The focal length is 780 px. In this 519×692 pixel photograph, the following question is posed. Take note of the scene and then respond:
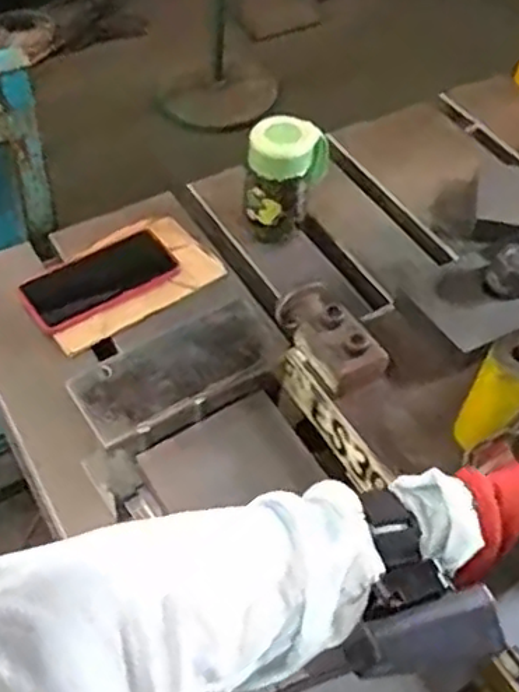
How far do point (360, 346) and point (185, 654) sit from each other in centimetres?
30.9

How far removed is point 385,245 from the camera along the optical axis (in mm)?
921

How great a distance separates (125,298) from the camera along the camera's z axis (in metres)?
0.83

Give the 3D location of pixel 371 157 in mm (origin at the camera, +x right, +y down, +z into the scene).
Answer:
(134, -232, 991)

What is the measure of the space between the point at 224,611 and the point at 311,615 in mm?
46

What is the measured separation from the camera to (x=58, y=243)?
0.88 m

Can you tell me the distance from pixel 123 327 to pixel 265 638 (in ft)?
1.65

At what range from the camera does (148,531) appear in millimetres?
356

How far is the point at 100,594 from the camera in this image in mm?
315

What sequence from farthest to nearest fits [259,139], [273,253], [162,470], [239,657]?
[273,253] → [259,139] → [162,470] → [239,657]

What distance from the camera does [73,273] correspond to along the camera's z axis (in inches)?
32.97

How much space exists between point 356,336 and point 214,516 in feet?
0.82

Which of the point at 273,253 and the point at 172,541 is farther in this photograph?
the point at 273,253

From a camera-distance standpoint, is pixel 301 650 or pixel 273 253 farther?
pixel 273 253

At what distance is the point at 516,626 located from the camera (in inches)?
20.02

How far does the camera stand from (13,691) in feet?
0.90

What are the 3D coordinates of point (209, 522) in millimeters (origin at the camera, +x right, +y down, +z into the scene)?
(-25, 85, 373)

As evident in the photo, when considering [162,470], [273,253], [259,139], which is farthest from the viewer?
[273,253]

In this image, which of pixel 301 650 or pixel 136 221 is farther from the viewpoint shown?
pixel 136 221

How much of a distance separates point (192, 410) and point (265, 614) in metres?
0.27

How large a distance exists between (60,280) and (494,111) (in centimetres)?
65.9

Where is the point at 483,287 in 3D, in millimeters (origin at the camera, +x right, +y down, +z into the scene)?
(180, -47, 663)

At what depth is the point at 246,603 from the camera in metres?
0.35
